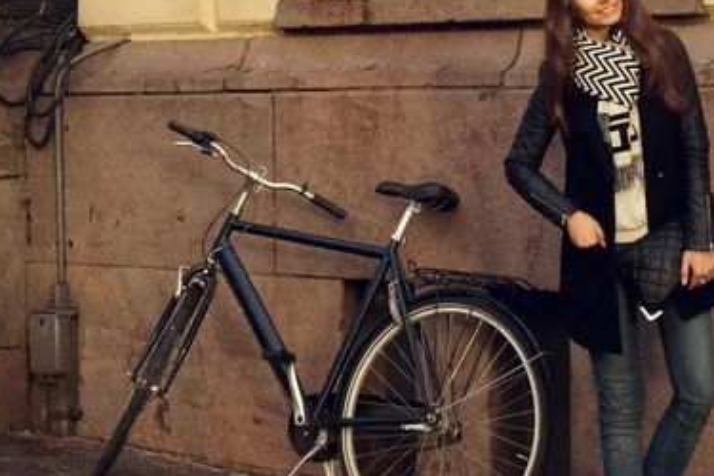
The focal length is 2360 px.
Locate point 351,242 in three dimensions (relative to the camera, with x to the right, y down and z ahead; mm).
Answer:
(-19, 16, 7755)

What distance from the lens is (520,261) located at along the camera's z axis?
7.55 meters

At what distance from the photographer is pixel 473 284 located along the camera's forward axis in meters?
7.33

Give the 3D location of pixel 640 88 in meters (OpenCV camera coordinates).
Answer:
(0.78, -0.41, 6.45)

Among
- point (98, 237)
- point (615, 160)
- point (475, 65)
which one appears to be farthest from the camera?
point (98, 237)

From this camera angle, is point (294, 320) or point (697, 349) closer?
point (697, 349)

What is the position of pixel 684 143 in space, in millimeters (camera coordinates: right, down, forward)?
(896, -258, 6452)

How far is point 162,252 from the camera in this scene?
29.2ft

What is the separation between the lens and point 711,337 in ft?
21.6

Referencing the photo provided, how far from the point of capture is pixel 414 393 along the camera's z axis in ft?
25.5

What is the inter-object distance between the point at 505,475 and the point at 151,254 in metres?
1.86

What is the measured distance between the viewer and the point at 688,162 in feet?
21.1

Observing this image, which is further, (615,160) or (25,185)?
(25,185)

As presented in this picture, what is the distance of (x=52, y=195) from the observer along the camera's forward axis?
9.41 meters

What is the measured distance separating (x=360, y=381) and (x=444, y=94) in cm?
98

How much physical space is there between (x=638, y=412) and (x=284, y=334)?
207cm

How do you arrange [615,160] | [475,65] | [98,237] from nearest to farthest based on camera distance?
[615,160]
[475,65]
[98,237]

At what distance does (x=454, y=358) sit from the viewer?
24.8 ft

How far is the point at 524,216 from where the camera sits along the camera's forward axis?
24.6 feet

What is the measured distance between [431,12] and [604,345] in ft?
5.88

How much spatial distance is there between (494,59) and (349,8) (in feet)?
2.40

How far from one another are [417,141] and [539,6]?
634 millimetres

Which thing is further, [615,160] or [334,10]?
[334,10]
